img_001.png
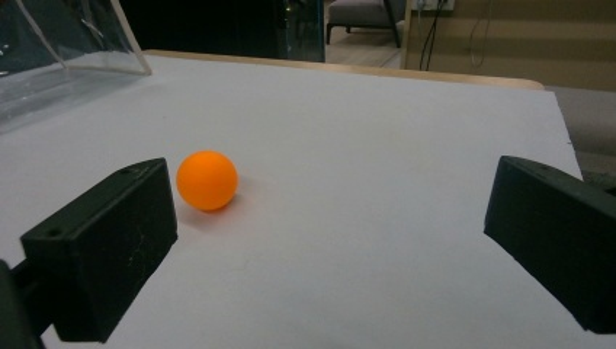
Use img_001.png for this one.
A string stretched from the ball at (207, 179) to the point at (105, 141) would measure 186 mm.
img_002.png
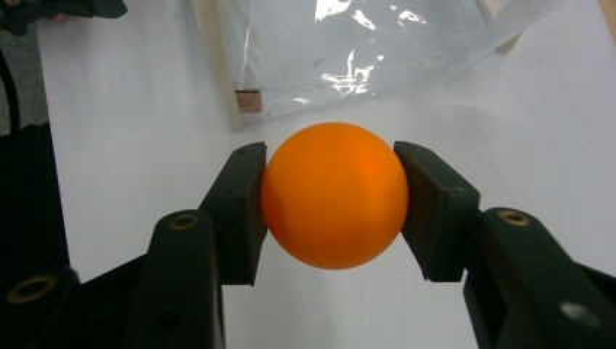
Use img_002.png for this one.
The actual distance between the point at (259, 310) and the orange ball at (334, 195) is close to 208 mm.
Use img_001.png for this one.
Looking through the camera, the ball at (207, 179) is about 200 mm away.
